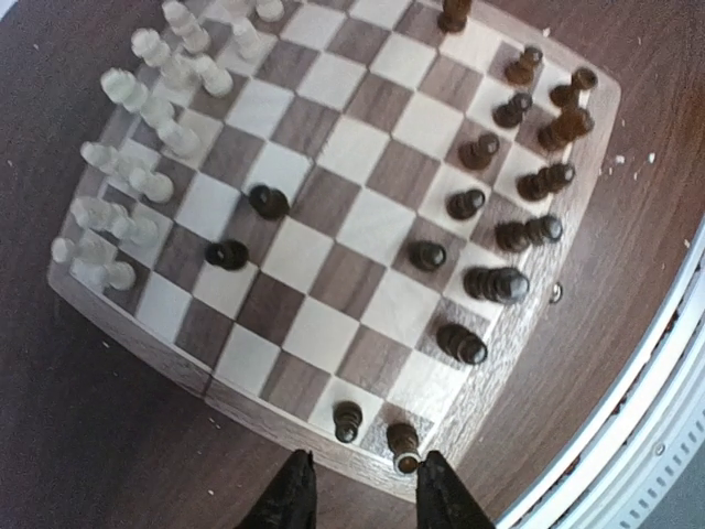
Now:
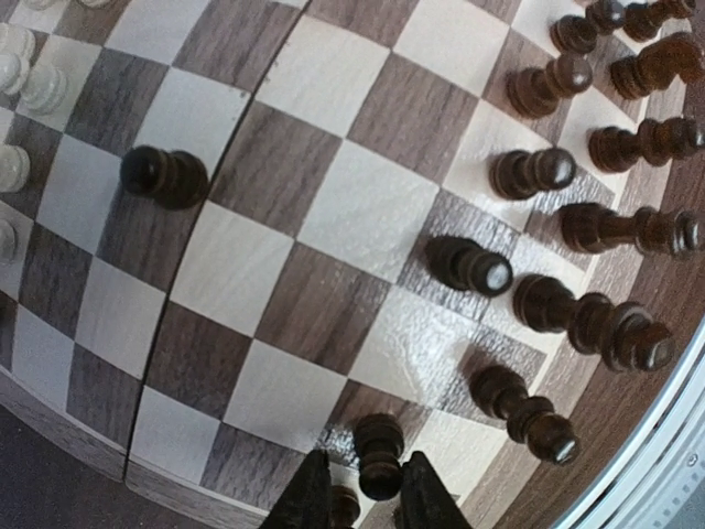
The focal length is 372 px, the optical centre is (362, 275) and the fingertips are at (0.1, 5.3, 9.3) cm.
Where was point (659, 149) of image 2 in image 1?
[547, 183]
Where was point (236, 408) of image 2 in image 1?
[291, 339]
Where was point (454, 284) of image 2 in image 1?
[425, 269]
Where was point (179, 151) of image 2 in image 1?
[275, 189]
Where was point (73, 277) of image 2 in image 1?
[197, 255]
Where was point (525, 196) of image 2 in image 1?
[465, 217]
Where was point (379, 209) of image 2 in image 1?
[382, 225]
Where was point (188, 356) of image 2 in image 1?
[267, 304]
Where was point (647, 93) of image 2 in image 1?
[561, 144]
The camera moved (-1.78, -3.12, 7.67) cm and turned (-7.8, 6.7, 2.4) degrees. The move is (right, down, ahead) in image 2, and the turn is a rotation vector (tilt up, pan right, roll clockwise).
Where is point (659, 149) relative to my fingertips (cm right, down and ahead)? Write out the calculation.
In image 1: (547, 183)
Lens distortion: too large to triangulate
Depth ≈ 7.6 cm
Right of the camera ≈ 8.2 cm
Down from the camera ≈ -3.5 cm
Offset = (right, down, depth) - fingertips = (8.2, -3.5, 7.6) - (0.1, 5.3, 9.3) = (8.1, -8.8, -1.7) cm
If I closed now, would that point be between the fingertips? no
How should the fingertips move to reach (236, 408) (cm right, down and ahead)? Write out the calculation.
In image 1: (291, 339)
Lens distortion: too large to triangulate
Depth ≈ 10.4 cm
Right of the camera ≈ -3.9 cm
Down from the camera ≈ 4.1 cm
Offset = (right, down, depth) - fingertips = (-3.9, 4.1, 10.4) - (0.1, 5.3, 9.3) = (-4.0, -1.2, 1.1) cm
If I closed now, would that point be between the fingertips? maybe
